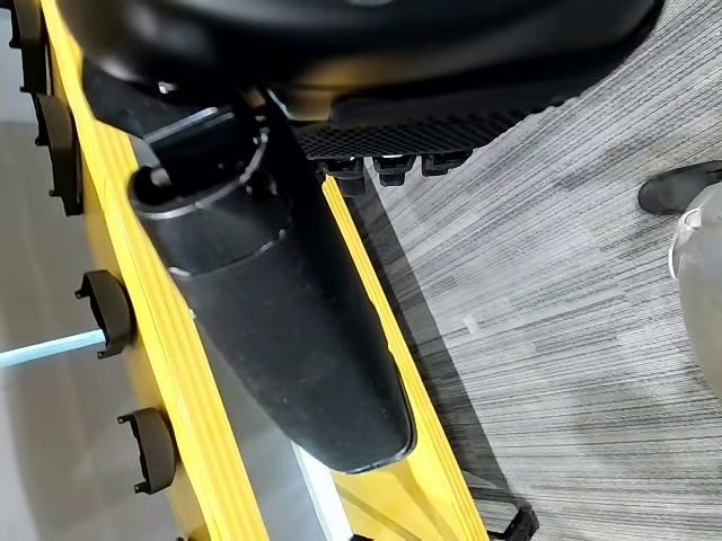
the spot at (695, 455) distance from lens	52.8 cm
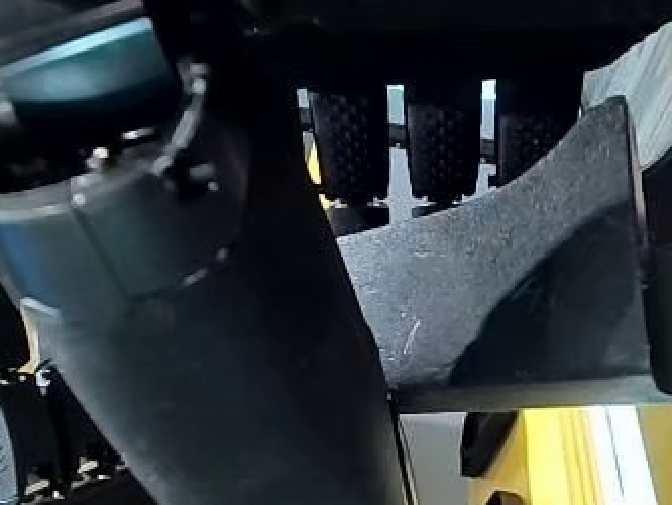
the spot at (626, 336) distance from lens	9.0 cm
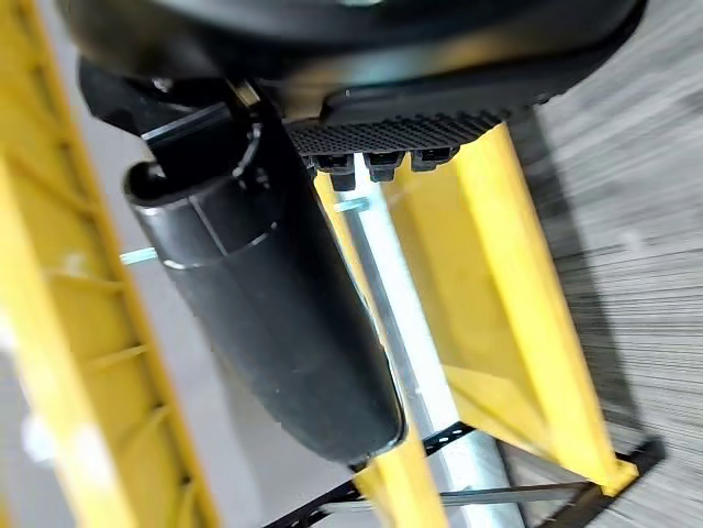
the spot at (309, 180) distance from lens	6.1 cm
